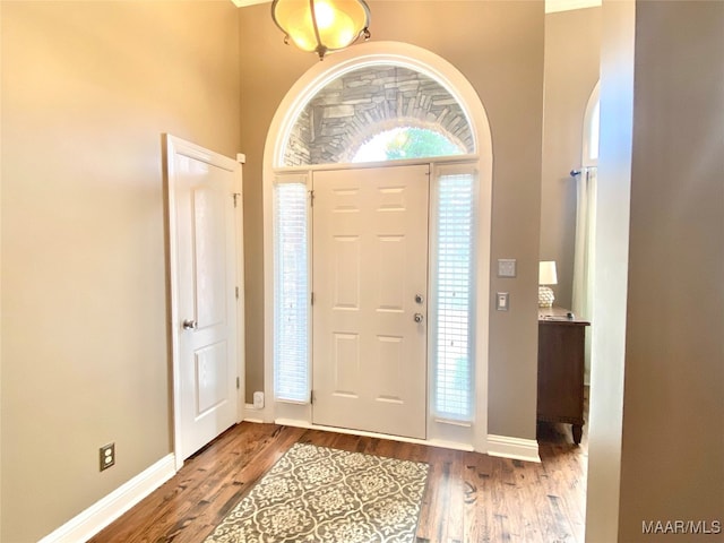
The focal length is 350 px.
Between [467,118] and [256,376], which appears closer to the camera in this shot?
[467,118]

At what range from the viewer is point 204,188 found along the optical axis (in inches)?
100

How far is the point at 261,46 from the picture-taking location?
9.46 feet

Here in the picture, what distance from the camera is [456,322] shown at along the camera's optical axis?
8.58 feet

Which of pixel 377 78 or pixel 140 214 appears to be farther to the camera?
pixel 377 78

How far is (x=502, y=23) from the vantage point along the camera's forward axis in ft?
7.96

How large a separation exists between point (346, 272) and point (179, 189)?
4.27 feet

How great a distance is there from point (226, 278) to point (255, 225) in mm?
502

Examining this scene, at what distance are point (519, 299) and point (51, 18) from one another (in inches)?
117

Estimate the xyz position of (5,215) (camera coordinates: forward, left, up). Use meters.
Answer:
(1.44, 1.45, 0.23)

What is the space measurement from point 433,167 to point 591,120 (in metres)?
2.21

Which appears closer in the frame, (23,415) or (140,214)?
(23,415)

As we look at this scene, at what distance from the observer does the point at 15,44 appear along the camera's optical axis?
146 centimetres

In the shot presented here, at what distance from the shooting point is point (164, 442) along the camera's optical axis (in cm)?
226

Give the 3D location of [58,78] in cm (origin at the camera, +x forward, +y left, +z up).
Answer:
(163, 140, 89)

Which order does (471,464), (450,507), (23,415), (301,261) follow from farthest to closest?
(301,261), (471,464), (450,507), (23,415)

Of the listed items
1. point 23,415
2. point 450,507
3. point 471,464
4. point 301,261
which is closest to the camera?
point 23,415

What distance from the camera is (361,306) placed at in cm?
279

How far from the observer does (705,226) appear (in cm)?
75

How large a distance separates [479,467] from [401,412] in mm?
645

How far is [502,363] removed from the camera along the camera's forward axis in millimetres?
2518

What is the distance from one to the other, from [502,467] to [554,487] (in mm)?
314

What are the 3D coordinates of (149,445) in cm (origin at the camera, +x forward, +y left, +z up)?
(215, 129, -106)
